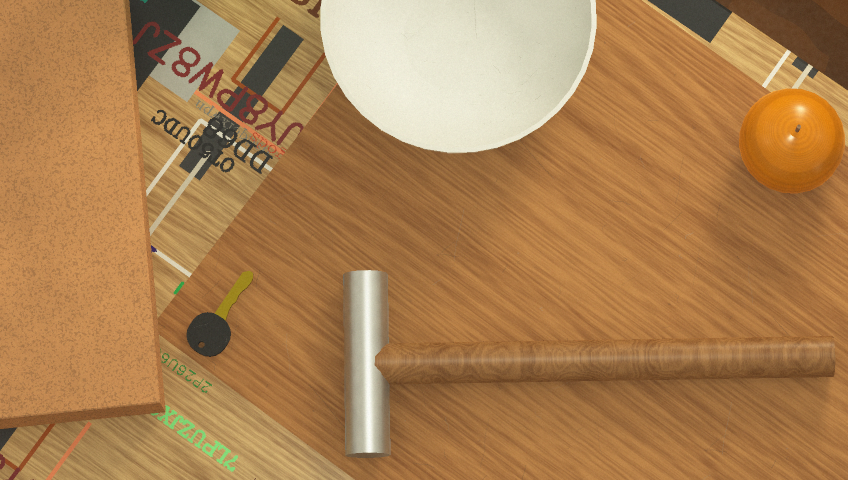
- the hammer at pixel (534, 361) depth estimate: 2.0 m.
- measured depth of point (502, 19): 2.0 m.
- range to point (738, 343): 2.0 m.
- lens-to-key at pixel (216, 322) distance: 2.0 m.
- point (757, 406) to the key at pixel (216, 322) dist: 0.3 m.
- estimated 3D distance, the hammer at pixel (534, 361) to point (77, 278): 0.3 m.
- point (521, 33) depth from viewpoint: 2.0 m.
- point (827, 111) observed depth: 2.0 m.
